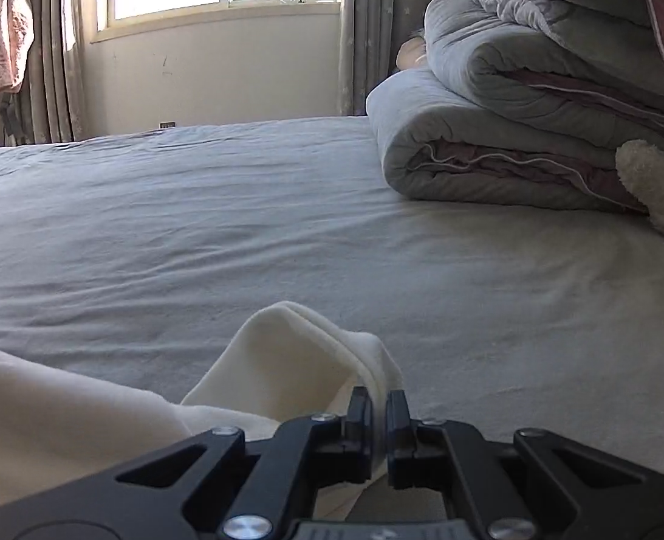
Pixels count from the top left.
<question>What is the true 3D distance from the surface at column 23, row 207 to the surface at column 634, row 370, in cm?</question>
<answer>I get 87.6 cm.</answer>
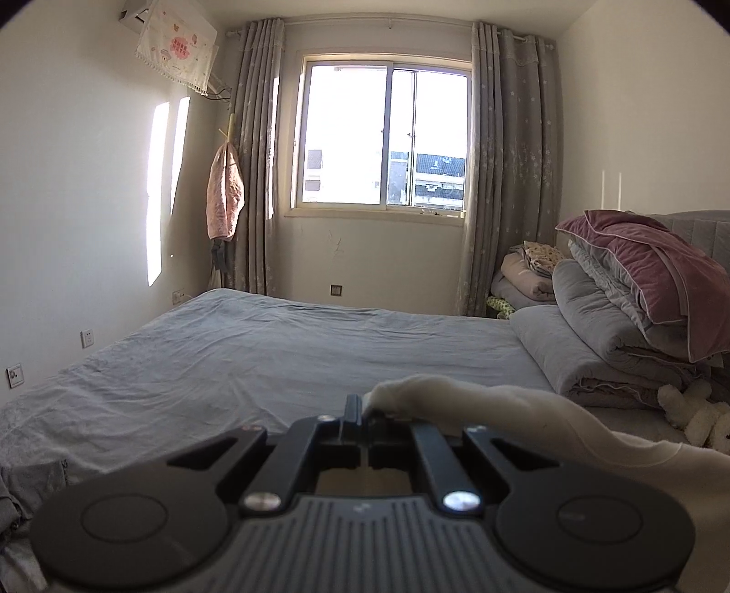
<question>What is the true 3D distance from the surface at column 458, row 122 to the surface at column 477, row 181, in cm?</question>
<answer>I get 60.2 cm.</answer>
